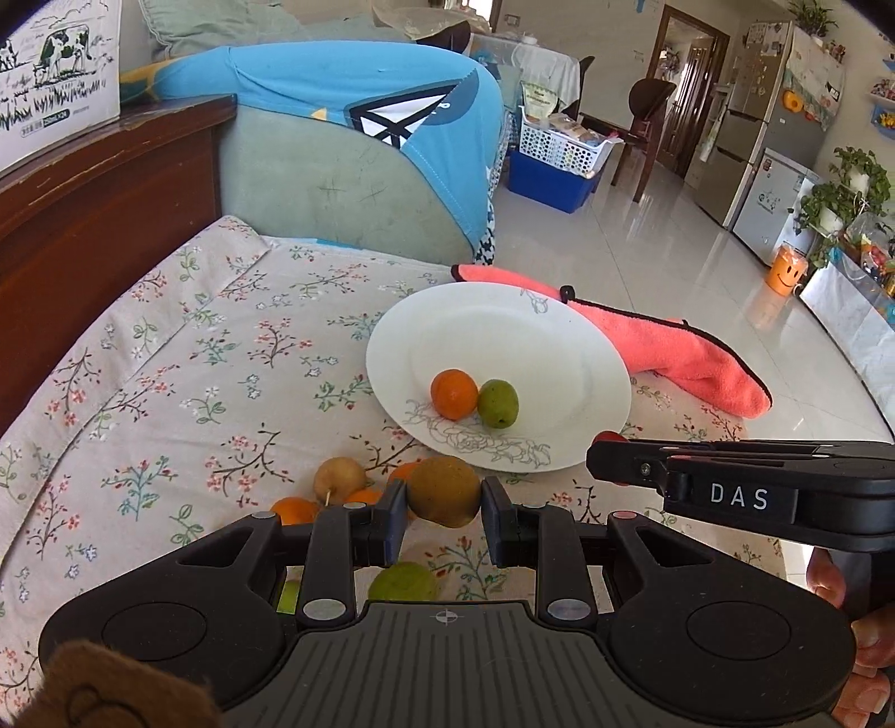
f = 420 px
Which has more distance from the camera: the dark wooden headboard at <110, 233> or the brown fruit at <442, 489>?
The dark wooden headboard
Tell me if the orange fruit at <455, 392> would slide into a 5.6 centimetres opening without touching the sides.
Yes
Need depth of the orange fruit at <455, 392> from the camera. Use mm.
271 millimetres
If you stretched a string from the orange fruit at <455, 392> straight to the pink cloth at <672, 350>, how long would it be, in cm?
22.0 centimetres
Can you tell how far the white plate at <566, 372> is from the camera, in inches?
13.3 inches
